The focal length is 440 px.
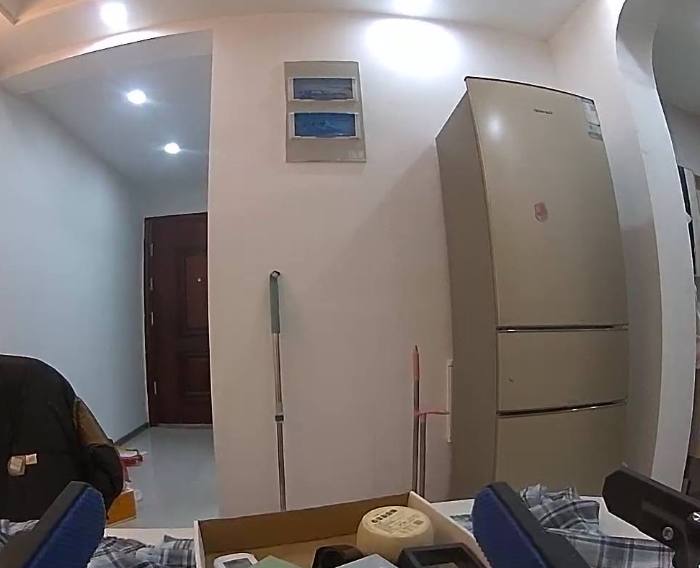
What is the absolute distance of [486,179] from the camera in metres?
1.298

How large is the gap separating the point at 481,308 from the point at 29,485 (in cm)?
154.6

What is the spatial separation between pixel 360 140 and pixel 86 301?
239.8cm

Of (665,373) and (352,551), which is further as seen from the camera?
(665,373)

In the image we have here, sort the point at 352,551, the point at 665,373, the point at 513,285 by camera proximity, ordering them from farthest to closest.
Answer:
the point at 665,373 → the point at 513,285 → the point at 352,551

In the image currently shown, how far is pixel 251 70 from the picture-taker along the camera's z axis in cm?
179.5

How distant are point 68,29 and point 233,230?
1410mm

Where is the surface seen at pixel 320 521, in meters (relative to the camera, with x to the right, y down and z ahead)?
(-0.026, 0.244, 0.410)

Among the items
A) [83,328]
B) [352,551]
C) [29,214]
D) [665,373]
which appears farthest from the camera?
[83,328]

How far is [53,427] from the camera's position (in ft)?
3.629

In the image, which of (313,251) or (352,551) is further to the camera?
(313,251)

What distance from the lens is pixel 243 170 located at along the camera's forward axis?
173.5 cm

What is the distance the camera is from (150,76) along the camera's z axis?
222.9cm

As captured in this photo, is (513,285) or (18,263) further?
(18,263)

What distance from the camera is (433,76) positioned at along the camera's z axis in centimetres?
187.6

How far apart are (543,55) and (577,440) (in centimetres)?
190.0

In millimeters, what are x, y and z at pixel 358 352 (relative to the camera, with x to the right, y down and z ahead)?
(34, 261, 1686)

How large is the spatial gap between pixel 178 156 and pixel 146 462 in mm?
2545

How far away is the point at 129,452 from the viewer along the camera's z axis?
2.865 m

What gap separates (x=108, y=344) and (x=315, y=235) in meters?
2.482

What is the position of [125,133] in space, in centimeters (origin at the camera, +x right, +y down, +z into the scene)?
(-163.2, -120.5, 291.2)

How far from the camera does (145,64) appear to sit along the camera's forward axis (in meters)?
2.095

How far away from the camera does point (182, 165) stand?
3723 mm
